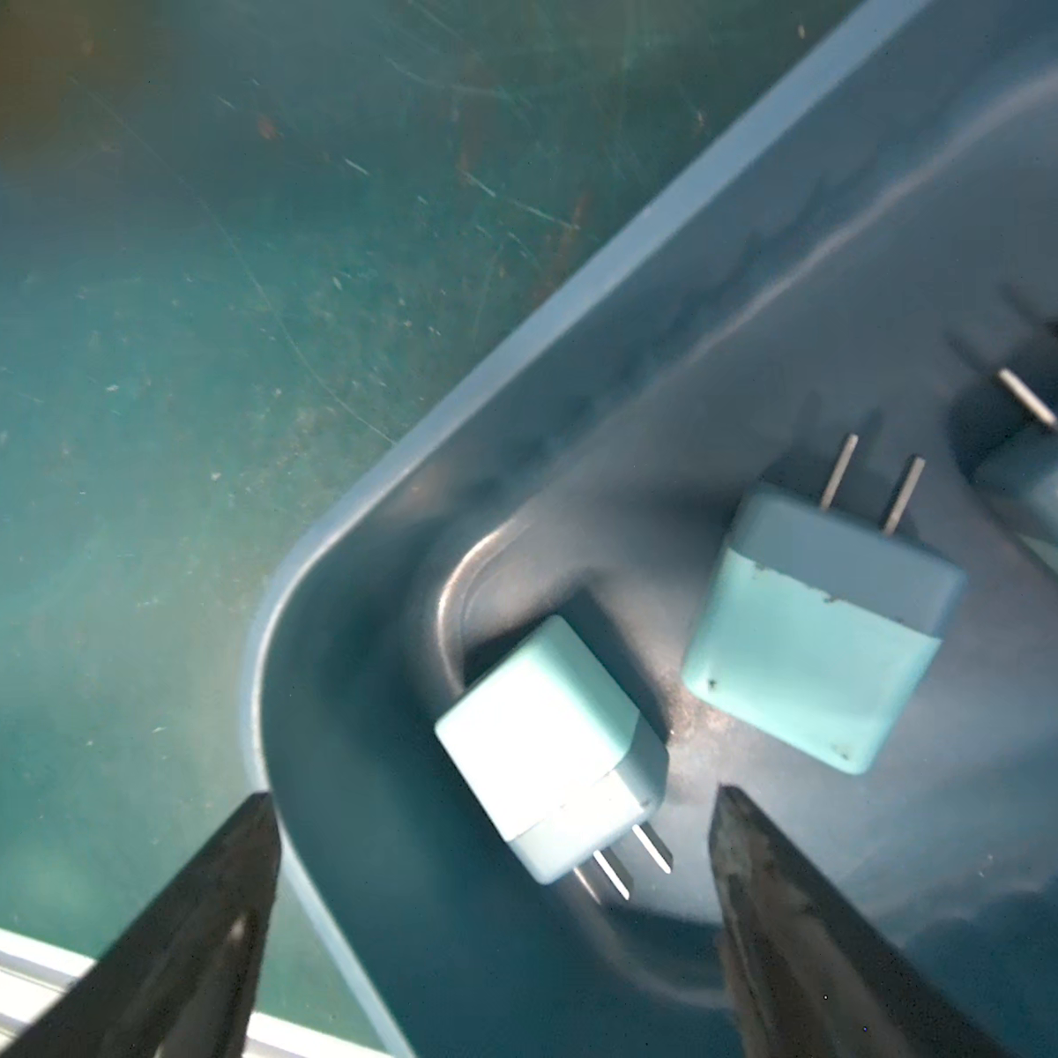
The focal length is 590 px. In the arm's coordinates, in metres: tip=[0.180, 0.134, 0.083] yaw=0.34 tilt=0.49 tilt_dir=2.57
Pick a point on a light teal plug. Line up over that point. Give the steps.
Light teal plug: at (562, 758)
Going straight down, the gripper lands at: (568, 713)
Error right in the picture ≈ -0.001 m
Error up in the picture ≈ -0.010 m
Picture right, in the arm's axes = (cos(yaw), sin(yaw)) = (cos(0.34), sin(0.34)) = (0.943, 0.333)
Picture up, in the arm's axes = (-sin(yaw), cos(yaw)) = (-0.333, 0.943)
Move = error right × picture right + error up × picture up = -0.001 × (0.943, 0.333) + (-0.010) × (-0.333, 0.943) = (0.002, -0.010) m
New position = tip + move = (0.180, 0.134) + (0.002, -0.010) = (0.182, 0.124) m
Distance to move = √(0.002² + (-0.010)²) = 0.010 m
Lined up before moving (within 0.02 m)? 0.010 < 0.02, so yes
